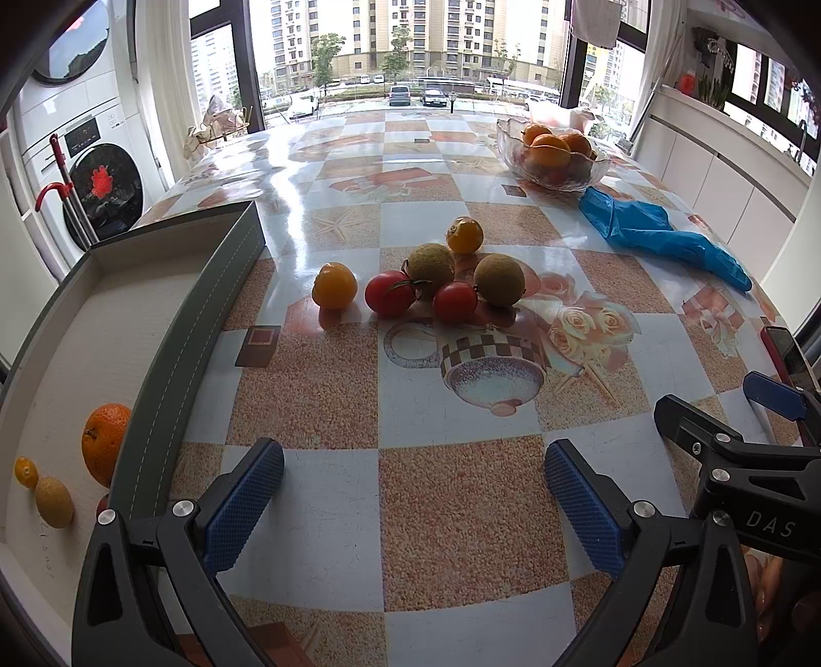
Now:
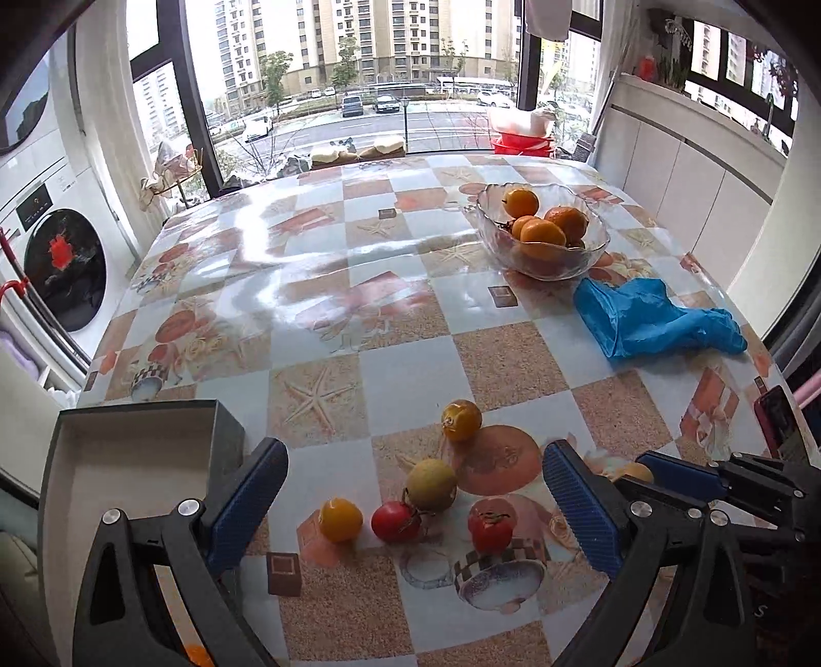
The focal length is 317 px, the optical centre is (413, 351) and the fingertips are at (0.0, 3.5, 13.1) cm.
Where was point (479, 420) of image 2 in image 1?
[480, 240]
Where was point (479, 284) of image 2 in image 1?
[494, 182]
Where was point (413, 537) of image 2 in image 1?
[405, 315]
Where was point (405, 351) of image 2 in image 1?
[422, 205]
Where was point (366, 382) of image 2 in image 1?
[383, 218]
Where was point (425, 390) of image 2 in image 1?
[435, 226]
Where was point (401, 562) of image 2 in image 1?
[386, 336]
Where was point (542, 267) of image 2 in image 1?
[549, 173]
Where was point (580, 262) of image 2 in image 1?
[585, 177]
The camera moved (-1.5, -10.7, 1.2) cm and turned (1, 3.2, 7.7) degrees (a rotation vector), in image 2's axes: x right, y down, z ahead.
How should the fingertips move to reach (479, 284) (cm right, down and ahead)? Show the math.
Match in image 1: (494, 182)
Lens distortion: too large to triangulate
Depth ≈ 25.5 cm
Right of the camera ≈ 5.5 cm
Down from the camera ≈ -5.6 cm
From the fingertips = (right, down, depth) − fingertips = (5.5, -5.6, 25.5) − (0.0, 3.5, 13.1) = (5.5, -9.1, 12.4) cm
Between the fingers? no
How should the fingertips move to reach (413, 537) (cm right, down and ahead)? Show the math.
Match in image 1: (405, 315)
Lens distortion: too large to triangulate
Depth ≈ 14.2 cm
Right of the camera ≈ 0.0 cm
Down from the camera ≈ 9.5 cm
From the fingertips = (right, down, depth) − fingertips = (0.0, 9.5, 14.2) − (0.0, 3.5, 13.1) = (0.0, 6.0, 1.1) cm
Between the fingers? no
